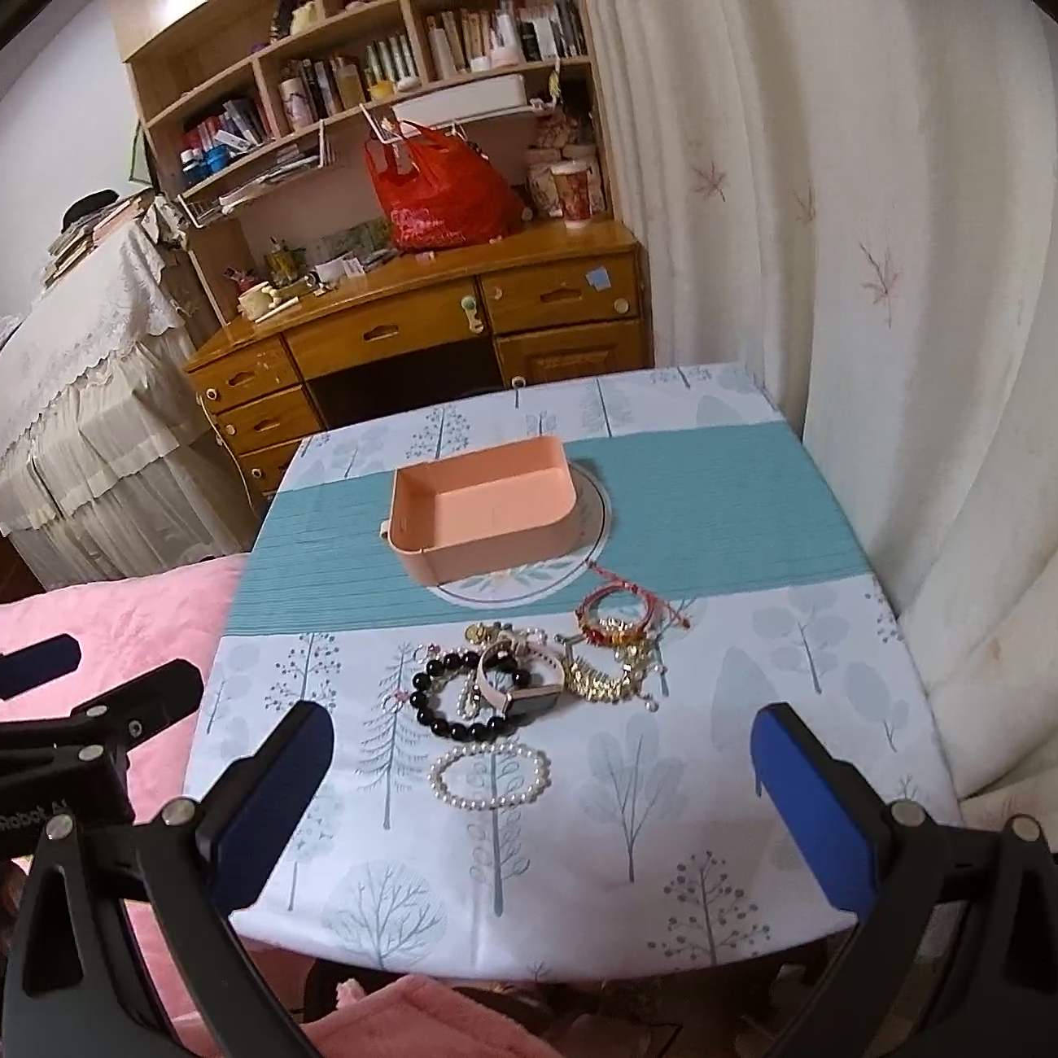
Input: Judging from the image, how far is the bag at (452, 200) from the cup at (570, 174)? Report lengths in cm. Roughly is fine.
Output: Roughly 28 centimeters.
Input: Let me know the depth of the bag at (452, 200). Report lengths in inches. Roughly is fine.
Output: It's roughly 36 inches from the lens.
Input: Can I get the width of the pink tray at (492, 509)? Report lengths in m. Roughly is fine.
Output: Around 0.20 meters across.
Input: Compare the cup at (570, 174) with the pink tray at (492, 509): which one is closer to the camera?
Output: The closer one is the pink tray.
